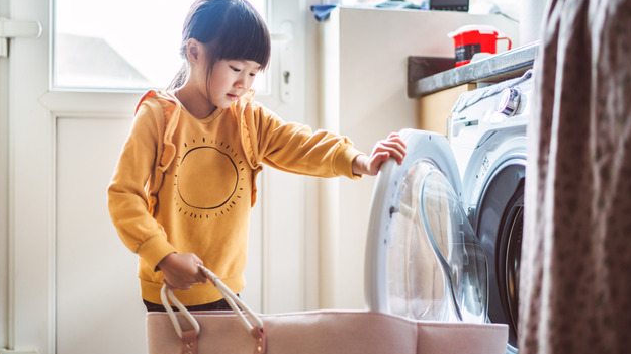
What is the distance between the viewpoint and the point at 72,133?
1646mm

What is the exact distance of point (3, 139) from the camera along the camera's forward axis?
5.29 ft

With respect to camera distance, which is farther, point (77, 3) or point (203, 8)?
point (77, 3)

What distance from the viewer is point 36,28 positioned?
1610 mm

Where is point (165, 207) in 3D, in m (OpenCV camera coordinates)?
(-0.29, 0.06, 1.09)

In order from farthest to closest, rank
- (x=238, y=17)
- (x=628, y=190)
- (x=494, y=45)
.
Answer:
1. (x=494, y=45)
2. (x=238, y=17)
3. (x=628, y=190)

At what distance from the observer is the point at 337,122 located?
5.42 feet

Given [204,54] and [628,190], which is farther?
[204,54]

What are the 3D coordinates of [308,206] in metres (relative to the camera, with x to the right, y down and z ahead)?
(-0.02, 0.10, 1.82)

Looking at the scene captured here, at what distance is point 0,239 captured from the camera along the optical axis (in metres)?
1.61

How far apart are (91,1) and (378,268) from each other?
1.37m

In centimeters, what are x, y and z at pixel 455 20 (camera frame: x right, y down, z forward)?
(42, -47, 171)

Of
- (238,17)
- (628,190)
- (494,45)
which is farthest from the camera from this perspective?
(494,45)

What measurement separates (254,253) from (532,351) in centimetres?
126

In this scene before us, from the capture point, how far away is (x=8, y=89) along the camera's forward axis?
1.62m

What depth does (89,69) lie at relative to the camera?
5.56 feet

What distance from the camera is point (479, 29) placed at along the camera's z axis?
148 centimetres

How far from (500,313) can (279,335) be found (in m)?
0.55

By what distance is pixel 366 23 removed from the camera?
64.9 inches

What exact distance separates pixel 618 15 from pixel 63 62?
1.56 meters

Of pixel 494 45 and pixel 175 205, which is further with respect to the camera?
pixel 494 45

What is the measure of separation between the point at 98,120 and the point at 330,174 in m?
0.90

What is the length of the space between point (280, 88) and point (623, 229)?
1.36 metres
